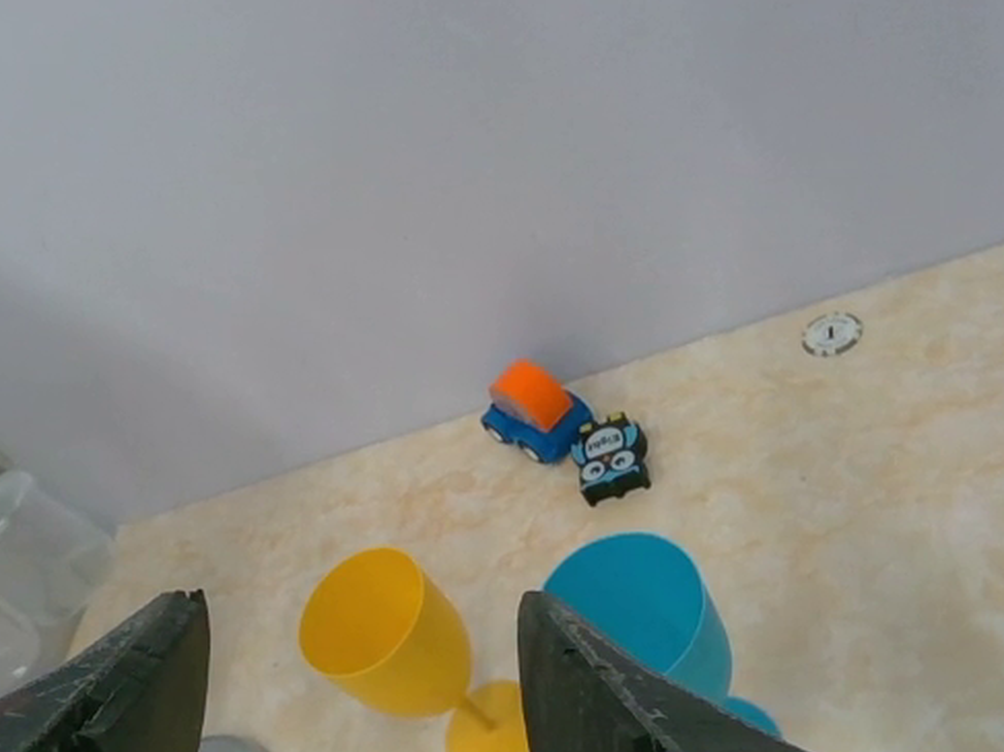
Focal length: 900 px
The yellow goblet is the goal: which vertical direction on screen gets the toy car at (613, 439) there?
down
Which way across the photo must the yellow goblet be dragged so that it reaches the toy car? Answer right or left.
right
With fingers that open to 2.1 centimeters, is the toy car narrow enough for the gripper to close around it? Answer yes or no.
no
